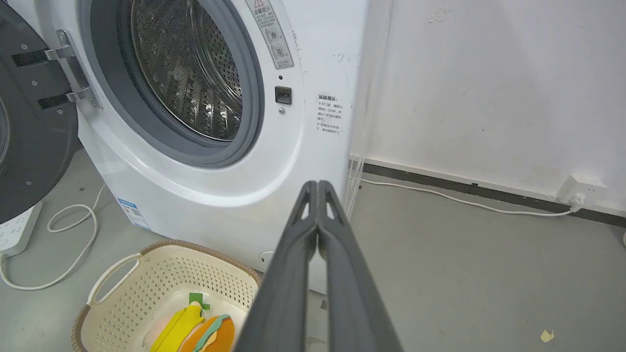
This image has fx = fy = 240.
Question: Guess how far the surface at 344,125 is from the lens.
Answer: I'd estimate 29.2 cm.

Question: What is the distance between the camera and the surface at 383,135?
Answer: The surface at 383,135 sits about 85.5 cm away.

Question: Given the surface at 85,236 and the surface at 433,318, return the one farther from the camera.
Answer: Probably the surface at 85,236.

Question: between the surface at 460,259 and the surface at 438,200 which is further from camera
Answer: Farther: the surface at 438,200

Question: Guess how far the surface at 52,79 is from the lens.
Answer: It's roughly 38.9 cm from the lens.

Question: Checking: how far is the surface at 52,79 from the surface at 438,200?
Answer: Close to 104.6 cm.

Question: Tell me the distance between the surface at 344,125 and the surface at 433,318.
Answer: 53.3 cm

